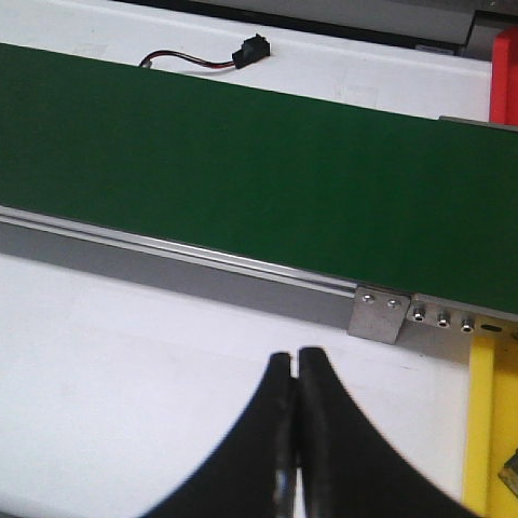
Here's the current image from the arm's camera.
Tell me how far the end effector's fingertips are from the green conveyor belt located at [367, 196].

251 mm

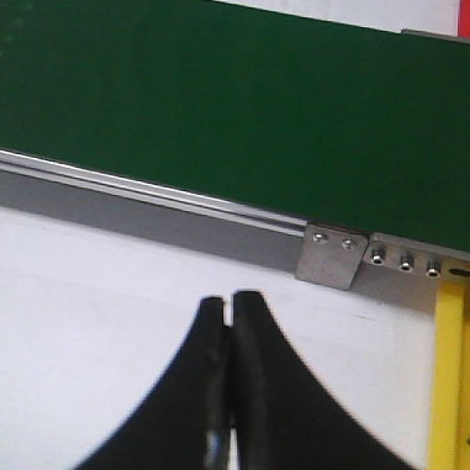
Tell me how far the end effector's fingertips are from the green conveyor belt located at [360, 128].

253 mm

